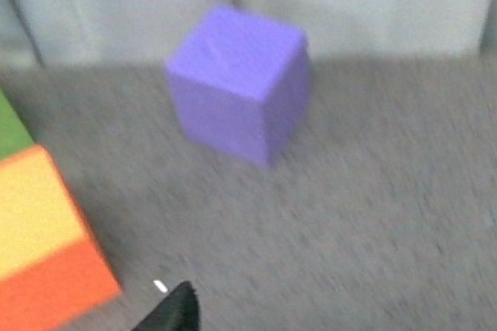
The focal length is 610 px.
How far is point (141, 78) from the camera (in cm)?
42.0
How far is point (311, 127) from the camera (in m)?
0.405
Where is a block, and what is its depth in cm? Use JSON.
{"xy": [240, 69], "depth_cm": 34.6}
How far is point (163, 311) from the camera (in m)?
0.091
